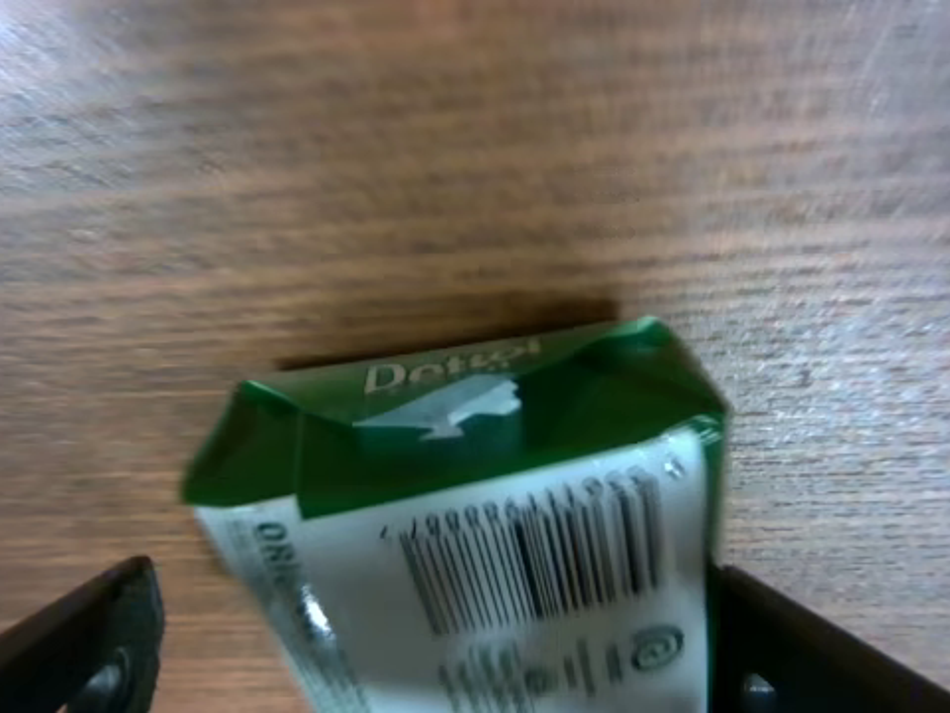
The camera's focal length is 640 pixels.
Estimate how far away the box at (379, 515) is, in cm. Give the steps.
True size ≈ 5.2 cm
Edges: (199, 517), (715, 513)
Size in the image = sqrt((715 - 199)^2 + (517 - 513)^2) = 516 px
Distance from the camera = focal length * true size / size in the image = 640 * 5.2 / 516 = 6.4 cm
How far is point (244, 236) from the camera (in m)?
0.079
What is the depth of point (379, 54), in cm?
6.9
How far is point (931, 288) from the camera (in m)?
0.081
